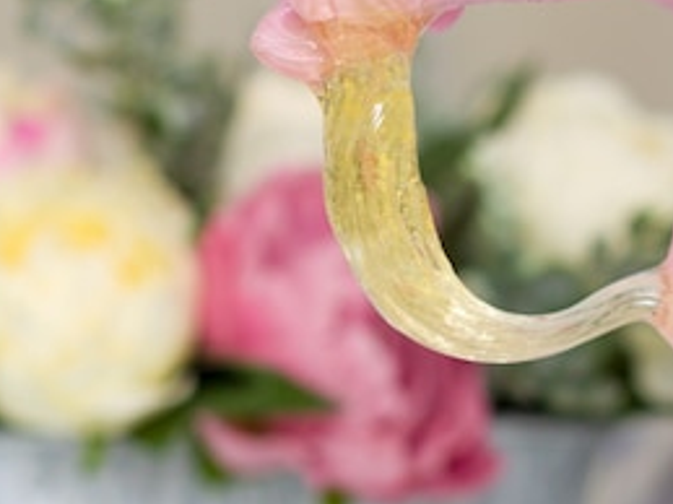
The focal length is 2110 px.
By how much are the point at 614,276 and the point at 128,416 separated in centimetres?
17

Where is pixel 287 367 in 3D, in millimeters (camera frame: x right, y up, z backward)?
(-16, -37, -676)

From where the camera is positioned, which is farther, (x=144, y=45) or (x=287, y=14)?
(x=144, y=45)

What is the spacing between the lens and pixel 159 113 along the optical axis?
0.78 meters

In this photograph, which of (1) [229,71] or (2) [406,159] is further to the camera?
(1) [229,71]

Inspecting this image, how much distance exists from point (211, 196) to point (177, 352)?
12cm

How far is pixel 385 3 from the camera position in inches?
15.0

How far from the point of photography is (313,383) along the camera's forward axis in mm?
672

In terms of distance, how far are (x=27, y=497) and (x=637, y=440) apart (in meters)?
1.87

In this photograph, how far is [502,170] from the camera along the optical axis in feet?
2.45

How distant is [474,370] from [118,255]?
0.12 m

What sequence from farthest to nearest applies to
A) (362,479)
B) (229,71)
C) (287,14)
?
1. (229,71)
2. (362,479)
3. (287,14)

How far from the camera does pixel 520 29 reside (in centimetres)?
326

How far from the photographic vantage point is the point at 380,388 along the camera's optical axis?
667 millimetres

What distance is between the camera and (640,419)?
0.78 meters

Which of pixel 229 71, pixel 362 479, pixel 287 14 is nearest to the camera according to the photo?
pixel 287 14

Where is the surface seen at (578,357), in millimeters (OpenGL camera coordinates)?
(83, -36, -723)

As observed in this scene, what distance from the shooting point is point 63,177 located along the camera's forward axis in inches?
27.7

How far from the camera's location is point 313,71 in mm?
406

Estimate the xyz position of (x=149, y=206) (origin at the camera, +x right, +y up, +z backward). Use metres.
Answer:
(-0.06, 0.02, -0.70)

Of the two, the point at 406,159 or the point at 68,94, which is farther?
the point at 68,94

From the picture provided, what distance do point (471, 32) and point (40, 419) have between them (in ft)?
8.58

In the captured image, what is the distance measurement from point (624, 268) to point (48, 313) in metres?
0.19
